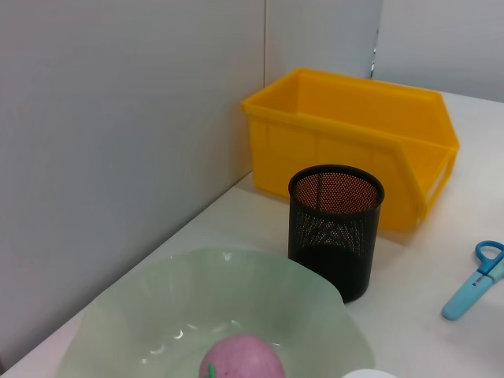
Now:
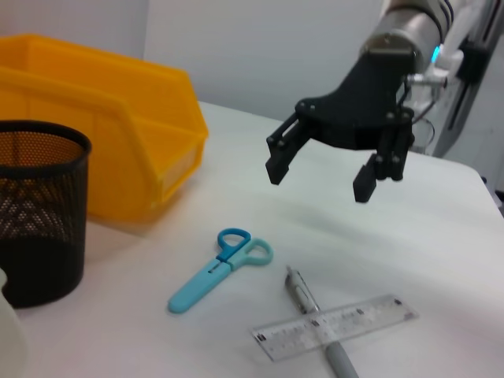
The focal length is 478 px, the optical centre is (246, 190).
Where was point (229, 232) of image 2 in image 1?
[486, 244]
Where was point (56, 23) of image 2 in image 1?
[315, 48]
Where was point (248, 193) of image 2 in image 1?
[498, 198]
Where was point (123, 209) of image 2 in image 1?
[390, 222]
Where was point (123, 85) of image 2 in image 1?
[380, 107]
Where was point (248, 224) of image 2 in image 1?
[502, 233]
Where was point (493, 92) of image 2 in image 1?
out of view
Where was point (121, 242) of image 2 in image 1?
[390, 250]
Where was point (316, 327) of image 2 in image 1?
out of view
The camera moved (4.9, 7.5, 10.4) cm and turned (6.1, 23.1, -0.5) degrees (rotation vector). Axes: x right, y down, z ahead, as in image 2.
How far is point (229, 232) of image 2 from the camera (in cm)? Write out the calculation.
Same point in image 1: (486, 244)
Lens distortion: small
Without the rotation = (486, 244) rotated by (-6.1, -23.1, 0.5) degrees = (277, 290)
Parallax in y = 290 − 232 = 58 px
Pixels from centre = 290 − 190 = 100 px
Depth = (focal length × move down − pixels from centre × move ahead) ÷ parallax = (478 × 7.5 − 100 × 10.4) ÷ 58 = (3585 − 1040) ÷ 58 = 2545 ÷ 58 = 43.9 cm
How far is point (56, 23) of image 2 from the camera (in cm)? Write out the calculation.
Same point in image 1: (315, 48)
Lens distortion: small
Without the rotation = (315, 48) rotated by (-6.1, -23.1, 0.5) degrees = (121, 100)
Parallax in y = 100 − 23 = 77 px
Pixels from centre = 100 − 190 = -90 px
Depth = (focal length × move down − pixels from centre × move ahead) ÷ parallax = (478 × 7.5 − (-90) × 10.4) ÷ 77 = (3585 − (-936)) ÷ 77 = 4521 ÷ 77 = 58.7 cm
